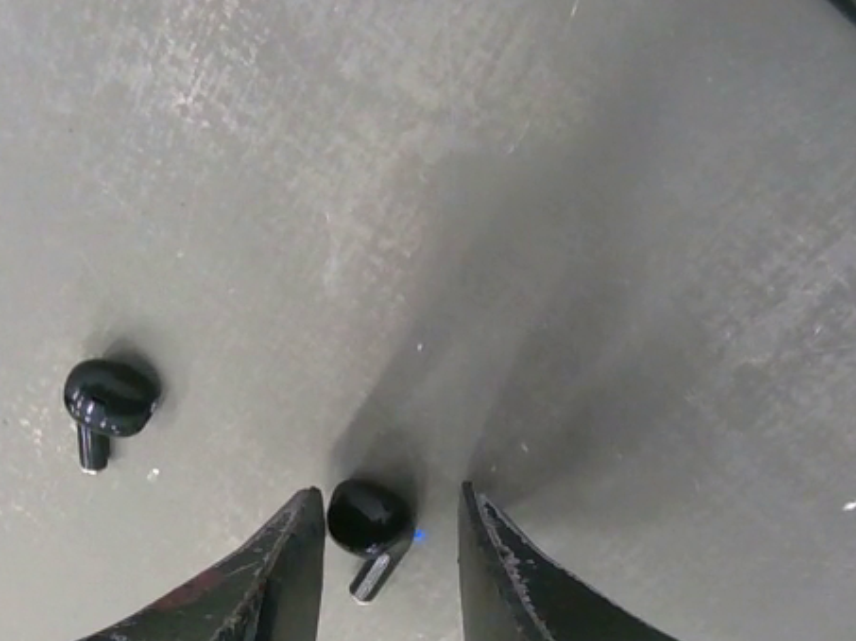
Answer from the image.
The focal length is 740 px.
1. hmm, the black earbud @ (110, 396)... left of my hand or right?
Left
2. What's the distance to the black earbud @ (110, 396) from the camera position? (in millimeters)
150 millimeters
